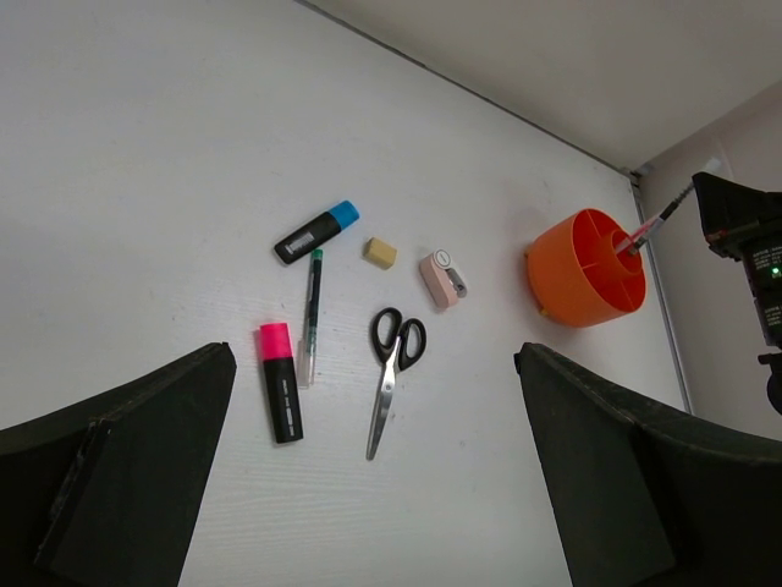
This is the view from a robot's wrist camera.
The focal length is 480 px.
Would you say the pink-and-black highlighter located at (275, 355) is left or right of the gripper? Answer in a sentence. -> Horizontally, the pink-and-black highlighter located at (275, 355) is offset from the gripper to the left.
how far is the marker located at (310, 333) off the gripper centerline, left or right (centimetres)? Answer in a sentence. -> Laterally, the marker located at (310, 333) lies away from the gripper tips by 7.3 centimetres left.
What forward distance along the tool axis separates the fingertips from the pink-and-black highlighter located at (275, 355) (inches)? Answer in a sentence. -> The forward offset of the pink-and-black highlighter located at (275, 355) from the gripper's fingertips along the gripper's axis is 5.7 inches.
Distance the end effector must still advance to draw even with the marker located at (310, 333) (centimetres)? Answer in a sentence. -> In the gripper's forward direction, the gap from the tips to the marker located at (310, 333) measures 18.2 centimetres.
